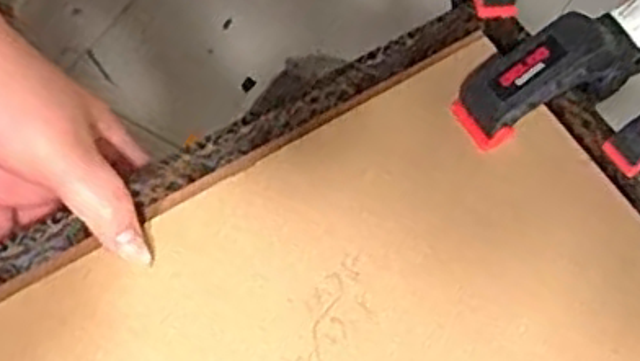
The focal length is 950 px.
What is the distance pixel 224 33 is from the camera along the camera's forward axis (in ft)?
5.044

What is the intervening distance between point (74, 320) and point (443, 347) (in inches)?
6.40

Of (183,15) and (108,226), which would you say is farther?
(183,15)

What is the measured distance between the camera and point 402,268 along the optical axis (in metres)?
0.435

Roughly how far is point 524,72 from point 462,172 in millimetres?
57

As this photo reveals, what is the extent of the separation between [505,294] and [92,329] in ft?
0.606

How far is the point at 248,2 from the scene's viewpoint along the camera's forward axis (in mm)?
1552

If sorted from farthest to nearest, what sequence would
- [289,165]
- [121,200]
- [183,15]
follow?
[183,15] → [289,165] → [121,200]

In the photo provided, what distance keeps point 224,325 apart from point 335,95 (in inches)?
4.87

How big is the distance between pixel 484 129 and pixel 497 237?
0.052 metres

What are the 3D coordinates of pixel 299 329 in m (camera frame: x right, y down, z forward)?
(-0.009, 0.066, 0.422)

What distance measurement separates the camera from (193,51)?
60.65 inches

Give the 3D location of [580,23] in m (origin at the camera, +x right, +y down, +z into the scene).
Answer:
(0.126, -0.076, 0.451)

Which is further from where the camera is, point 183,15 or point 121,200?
point 183,15

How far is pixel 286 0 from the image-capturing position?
1571 mm

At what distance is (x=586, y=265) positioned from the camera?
1.434 ft

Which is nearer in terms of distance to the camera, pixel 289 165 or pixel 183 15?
pixel 289 165

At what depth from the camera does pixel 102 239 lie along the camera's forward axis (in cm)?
41.8

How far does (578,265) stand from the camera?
0.437 metres

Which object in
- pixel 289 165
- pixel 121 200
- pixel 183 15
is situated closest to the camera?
pixel 121 200

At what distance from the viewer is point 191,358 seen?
0.416 metres

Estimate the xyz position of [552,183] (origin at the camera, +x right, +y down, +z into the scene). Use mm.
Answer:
(113, 2, 455)

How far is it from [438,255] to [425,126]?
2.77 inches
